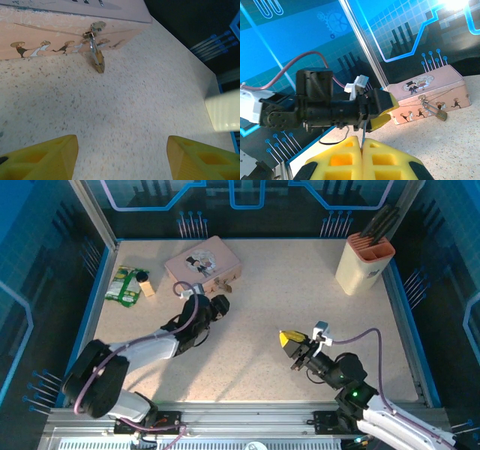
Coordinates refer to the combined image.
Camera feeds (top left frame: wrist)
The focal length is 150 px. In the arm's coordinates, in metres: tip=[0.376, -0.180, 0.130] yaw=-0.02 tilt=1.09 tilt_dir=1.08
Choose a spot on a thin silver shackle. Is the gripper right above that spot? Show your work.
Thin silver shackle: at (92, 47)
Going straight down, the gripper lands at: (58, 149)
Error right in the picture ≈ 0.007 m
Error up in the picture ≈ 0.130 m
Picture right, in the arm's axes = (cos(yaw), sin(yaw)) = (cos(-0.02), sin(-0.02)) = (1.000, -0.020)
Picture up, in the arm's axes = (-sin(yaw), cos(yaw)) = (0.020, 1.000)
Move = error right · picture right + error up · picture up = 0.007 · (1.000, -0.020) + 0.130 · (0.020, 1.000) = (0.010, 0.130) m
Goal = tip + move = (0.376, -0.180) + (0.010, 0.130) = (0.386, -0.050) m
Distance to move = √(0.010² + 0.130²) = 0.130 m
Lined up (within 0.02 m)? 0.130 ≥ 0.02, so no
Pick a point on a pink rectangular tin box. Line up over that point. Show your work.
Pink rectangular tin box: at (56, 35)
Going straight down, the gripper lands at: (58, 149)
Error right in the picture ≈ -0.042 m
Error up in the picture ≈ 0.116 m
Picture right, in the arm's axes = (cos(yaw), sin(yaw)) = (cos(-0.02), sin(-0.02)) = (1.000, -0.020)
Picture up, in the arm's axes = (-sin(yaw), cos(yaw)) = (0.020, 1.000)
Move = error right · picture right + error up · picture up = -0.042 · (1.000, -0.020) + 0.116 · (0.020, 1.000) = (-0.040, 0.117) m
Goal = tip + move = (0.376, -0.180) + (-0.040, 0.117) = (0.336, -0.063) m
Distance to move = √((-0.040)² + 0.117²) = 0.124 m
Lined up already (within 0.02 m)? 0.124 ≥ 0.02, so no
